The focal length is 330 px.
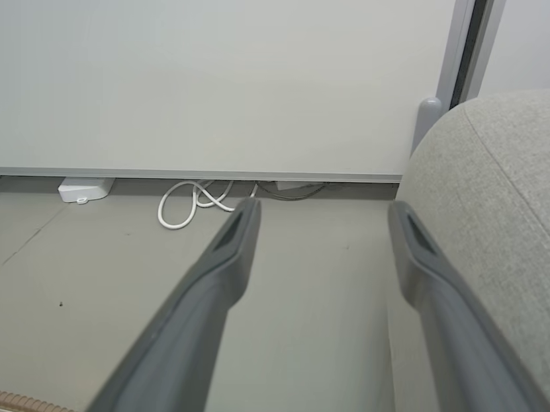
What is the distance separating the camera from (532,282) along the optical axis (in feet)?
0.41

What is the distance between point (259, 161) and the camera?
0.65 metres

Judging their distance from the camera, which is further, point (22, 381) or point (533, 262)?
point (22, 381)

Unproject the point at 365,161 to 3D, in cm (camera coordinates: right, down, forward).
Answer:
(17.6, -8.7, 61.6)

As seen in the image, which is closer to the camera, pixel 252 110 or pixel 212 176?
pixel 252 110

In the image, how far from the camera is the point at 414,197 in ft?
0.90

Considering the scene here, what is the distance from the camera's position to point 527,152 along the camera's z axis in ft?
0.58

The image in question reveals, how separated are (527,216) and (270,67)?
47.3cm

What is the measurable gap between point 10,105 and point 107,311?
0.44 metres

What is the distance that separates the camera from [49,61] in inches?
23.10

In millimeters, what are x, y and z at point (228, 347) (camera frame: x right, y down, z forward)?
(-63, 196, 468)

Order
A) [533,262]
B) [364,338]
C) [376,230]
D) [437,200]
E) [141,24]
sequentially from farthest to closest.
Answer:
[376,230] → [141,24] → [364,338] → [437,200] → [533,262]

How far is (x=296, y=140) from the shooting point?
2.003 ft

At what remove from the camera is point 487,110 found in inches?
9.42

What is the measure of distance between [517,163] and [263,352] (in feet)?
1.30

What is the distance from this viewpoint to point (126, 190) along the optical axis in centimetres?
78.9

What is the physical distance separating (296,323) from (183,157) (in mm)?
392
